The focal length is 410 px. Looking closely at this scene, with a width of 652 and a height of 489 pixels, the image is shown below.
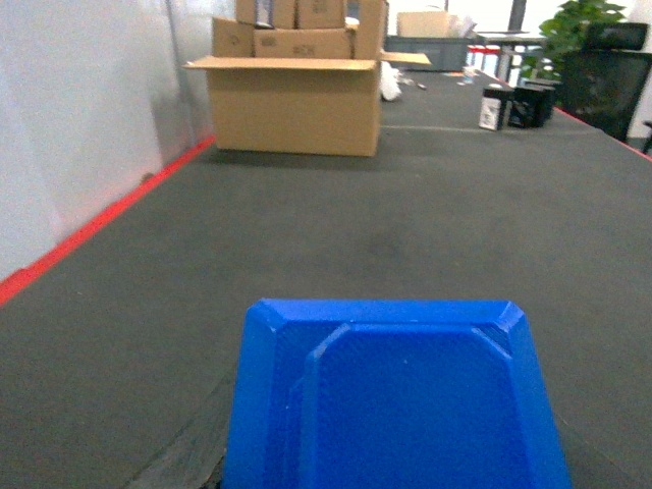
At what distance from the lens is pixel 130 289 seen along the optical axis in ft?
1.997

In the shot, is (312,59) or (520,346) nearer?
(520,346)

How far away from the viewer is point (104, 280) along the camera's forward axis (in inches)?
24.72

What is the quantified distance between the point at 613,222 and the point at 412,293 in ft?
1.649

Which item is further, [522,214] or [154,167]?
[154,167]

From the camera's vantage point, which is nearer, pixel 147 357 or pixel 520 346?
pixel 520 346

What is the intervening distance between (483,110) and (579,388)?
3.967 ft

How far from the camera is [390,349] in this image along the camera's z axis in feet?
0.214

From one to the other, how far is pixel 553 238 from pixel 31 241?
2.946 ft

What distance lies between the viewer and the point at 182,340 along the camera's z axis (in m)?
0.514

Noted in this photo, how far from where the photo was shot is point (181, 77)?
1149 mm

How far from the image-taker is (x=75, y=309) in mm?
570

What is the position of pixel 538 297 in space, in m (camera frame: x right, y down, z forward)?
(0.294, 0.061, 0.591)

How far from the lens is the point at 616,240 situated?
743 mm

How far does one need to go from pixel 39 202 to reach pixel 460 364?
81.1 cm

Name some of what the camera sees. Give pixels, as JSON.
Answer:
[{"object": "big open cardboard box", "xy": [296, 102]}]

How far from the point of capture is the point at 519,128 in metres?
1.460

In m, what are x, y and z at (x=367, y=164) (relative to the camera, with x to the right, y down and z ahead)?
(0.087, -0.242, 1.095)
